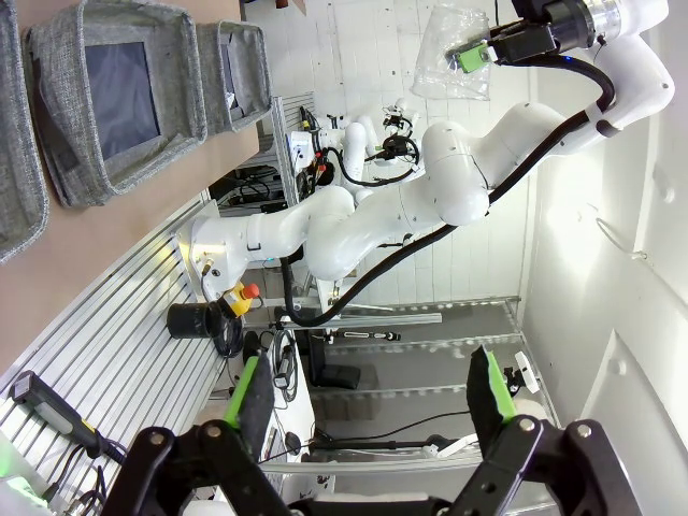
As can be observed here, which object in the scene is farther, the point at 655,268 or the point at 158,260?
the point at 655,268

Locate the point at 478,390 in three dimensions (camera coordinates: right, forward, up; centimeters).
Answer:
(4.6, 12.7, -4.5)

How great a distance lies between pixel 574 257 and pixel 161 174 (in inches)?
114.06

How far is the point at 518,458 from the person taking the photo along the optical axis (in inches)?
3.21

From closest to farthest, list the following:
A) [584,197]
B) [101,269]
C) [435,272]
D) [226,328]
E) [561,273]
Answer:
1. [101,269]
2. [226,328]
3. [584,197]
4. [561,273]
5. [435,272]

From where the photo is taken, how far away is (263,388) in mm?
131

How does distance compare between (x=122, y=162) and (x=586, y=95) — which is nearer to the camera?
(x=122, y=162)

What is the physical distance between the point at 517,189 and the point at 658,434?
2519 millimetres

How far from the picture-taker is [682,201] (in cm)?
136.7

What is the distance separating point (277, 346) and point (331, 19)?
9.818 feet

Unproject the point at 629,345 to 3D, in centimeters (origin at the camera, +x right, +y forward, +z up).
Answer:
(169.9, 188.6, -49.4)

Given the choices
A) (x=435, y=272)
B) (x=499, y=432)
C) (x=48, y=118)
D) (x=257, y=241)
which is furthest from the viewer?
(x=435, y=272)

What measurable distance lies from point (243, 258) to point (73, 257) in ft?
1.806

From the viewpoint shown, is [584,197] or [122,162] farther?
[584,197]

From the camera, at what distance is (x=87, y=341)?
0.538 metres

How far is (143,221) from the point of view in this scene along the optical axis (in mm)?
515

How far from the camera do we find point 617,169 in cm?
192.8

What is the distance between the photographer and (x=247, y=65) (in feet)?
2.752

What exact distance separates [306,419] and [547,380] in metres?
2.626

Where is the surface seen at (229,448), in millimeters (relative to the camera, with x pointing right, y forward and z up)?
(-31, 90, -48)

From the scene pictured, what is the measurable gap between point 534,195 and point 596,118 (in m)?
3.259

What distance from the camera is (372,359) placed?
11.516 ft

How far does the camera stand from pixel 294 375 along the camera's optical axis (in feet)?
4.309
